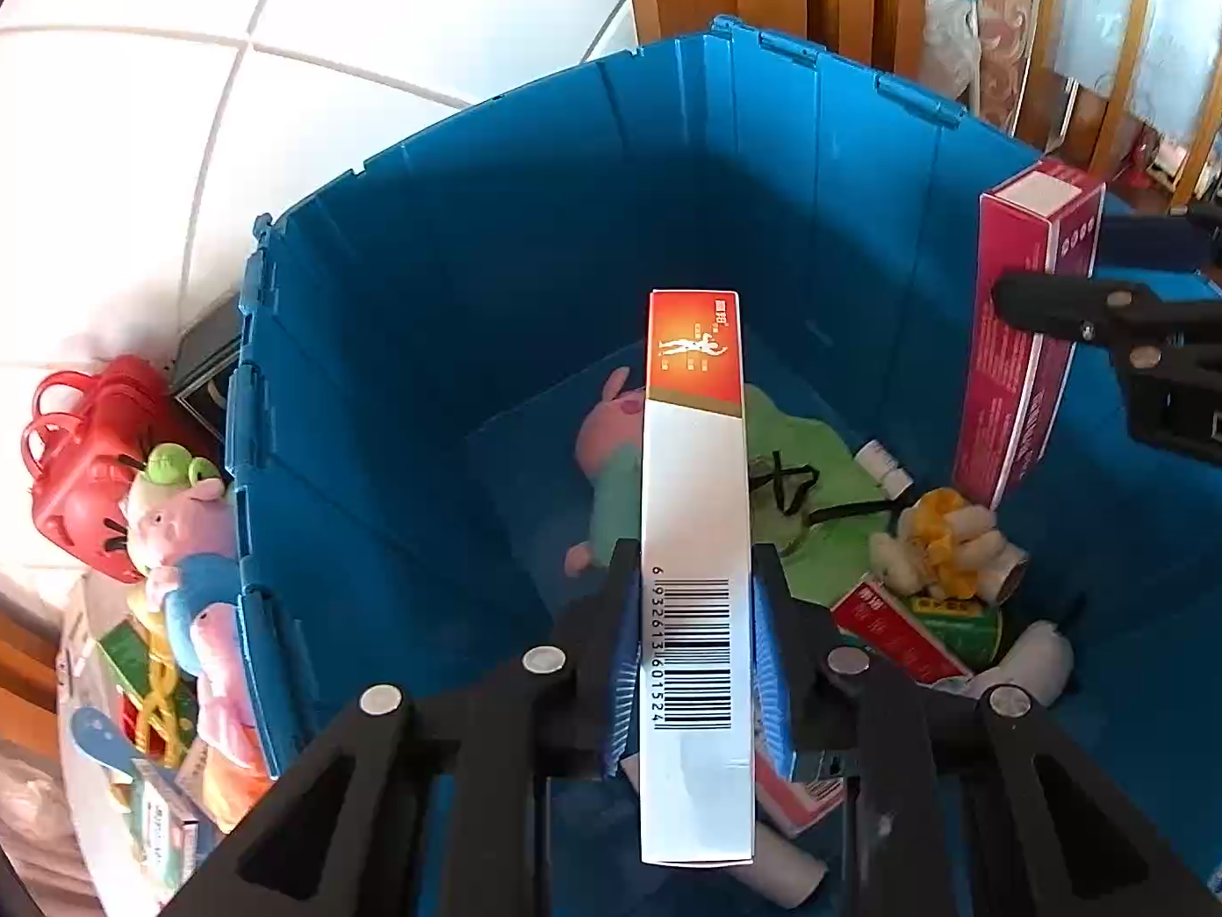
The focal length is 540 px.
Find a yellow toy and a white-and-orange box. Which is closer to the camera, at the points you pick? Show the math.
Yellow toy: at (944, 538), depth ≈ 30.5 cm
White-and-orange box: at (695, 530), depth ≈ 11.1 cm
Depths: 11.1 < 30.5
Closer to the camera: white-and-orange box
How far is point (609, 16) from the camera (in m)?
0.462
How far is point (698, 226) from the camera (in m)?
0.419
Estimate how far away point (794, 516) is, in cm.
38.0
